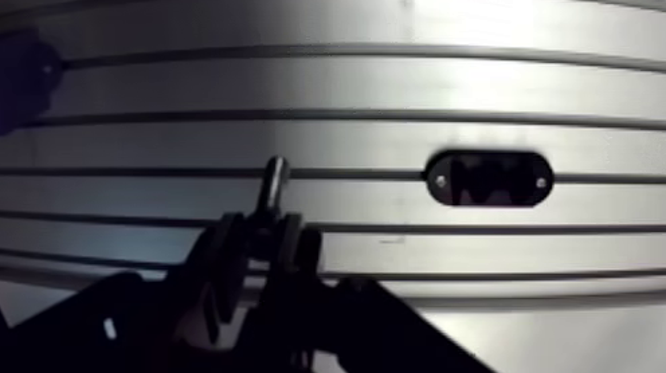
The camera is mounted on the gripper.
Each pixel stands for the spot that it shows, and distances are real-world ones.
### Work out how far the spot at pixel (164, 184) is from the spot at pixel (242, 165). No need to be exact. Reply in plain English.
distance from the spot at pixel (164, 184) to the spot at pixel (242, 165) is roughly 8 centimetres

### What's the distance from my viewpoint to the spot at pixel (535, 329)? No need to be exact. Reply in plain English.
The spot at pixel (535, 329) lies at roughly 45 centimetres from the camera.

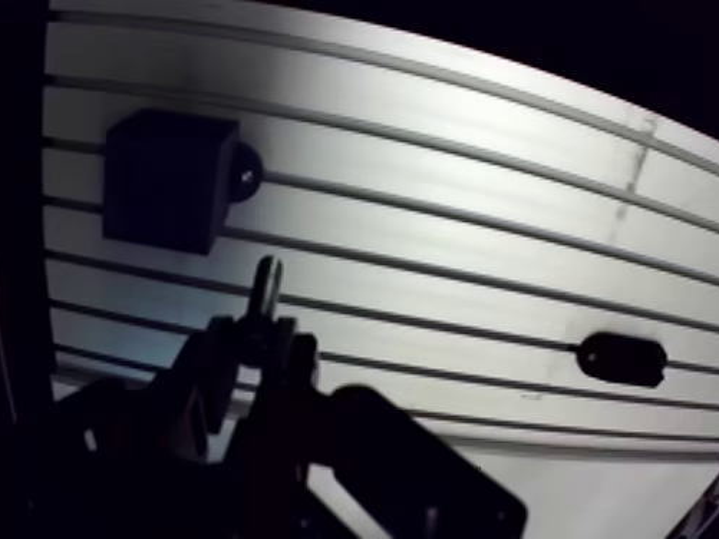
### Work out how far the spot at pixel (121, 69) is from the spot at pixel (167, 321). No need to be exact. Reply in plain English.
distance from the spot at pixel (121, 69) to the spot at pixel (167, 321) is roughly 22 centimetres

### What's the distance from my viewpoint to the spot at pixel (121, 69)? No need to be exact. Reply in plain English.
The spot at pixel (121, 69) lies at roughly 35 centimetres from the camera.

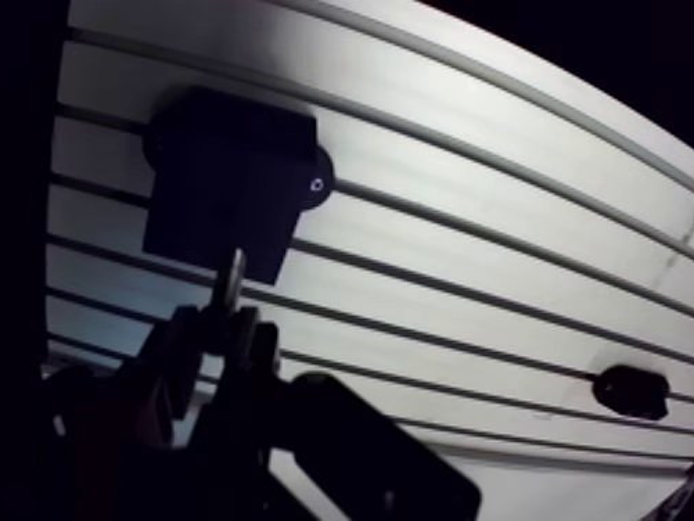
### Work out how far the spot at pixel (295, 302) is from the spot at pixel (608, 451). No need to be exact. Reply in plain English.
distance from the spot at pixel (295, 302) to the spot at pixel (608, 451) is roughly 42 centimetres

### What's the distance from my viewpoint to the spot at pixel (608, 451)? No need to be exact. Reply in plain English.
The spot at pixel (608, 451) lies at roughly 54 centimetres from the camera.

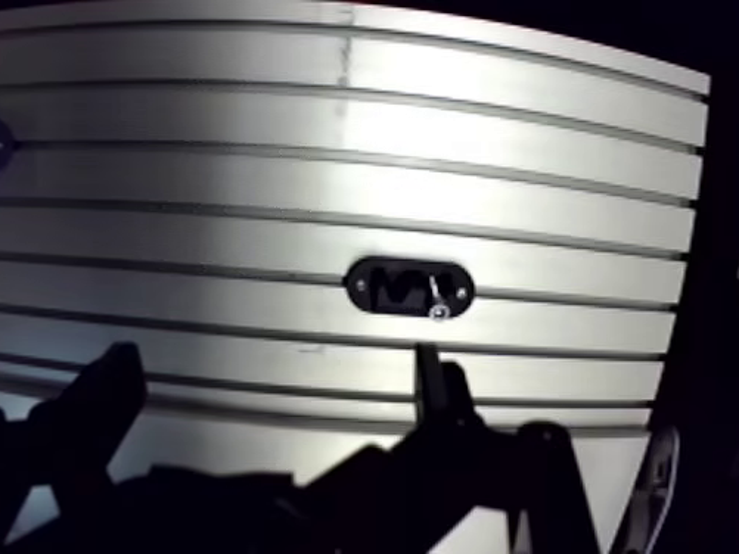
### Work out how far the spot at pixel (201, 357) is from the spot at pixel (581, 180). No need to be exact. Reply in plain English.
distance from the spot at pixel (201, 357) to the spot at pixel (581, 180) is roughly 36 centimetres

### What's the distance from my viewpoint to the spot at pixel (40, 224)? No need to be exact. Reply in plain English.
The spot at pixel (40, 224) lies at roughly 43 centimetres from the camera.

